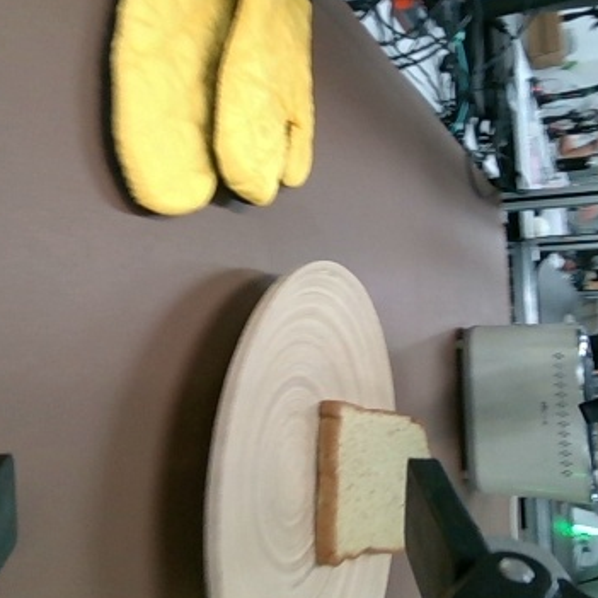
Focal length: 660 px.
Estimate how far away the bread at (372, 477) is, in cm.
48.0
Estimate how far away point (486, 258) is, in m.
1.30
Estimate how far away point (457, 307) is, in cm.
104.0
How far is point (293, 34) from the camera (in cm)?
48.9
